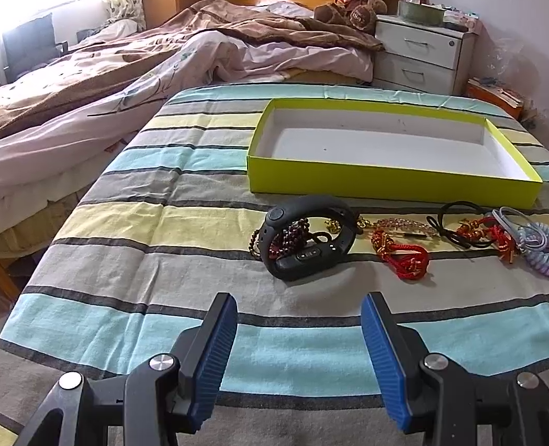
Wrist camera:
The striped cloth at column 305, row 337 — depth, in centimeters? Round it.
Looking through the camera, the striped cloth at column 305, row 337 is about 17 cm away.
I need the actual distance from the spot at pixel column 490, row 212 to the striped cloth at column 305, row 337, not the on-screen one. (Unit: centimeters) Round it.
The Euclidean distance from the spot at pixel column 490, row 212 to the striped cloth at column 305, row 337 measures 20 cm.
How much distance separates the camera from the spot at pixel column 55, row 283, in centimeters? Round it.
From the viewpoint of this photo, the spot at pixel column 55, row 283 is 19 cm away.
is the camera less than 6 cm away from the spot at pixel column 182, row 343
No.
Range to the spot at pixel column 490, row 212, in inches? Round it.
In camera coordinates, the spot at pixel column 490, row 212 has a depth of 10 in.
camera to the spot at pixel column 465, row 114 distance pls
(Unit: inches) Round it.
Relative to the camera, the spot at pixel column 465, row 114 sits at a depth of 13 in.
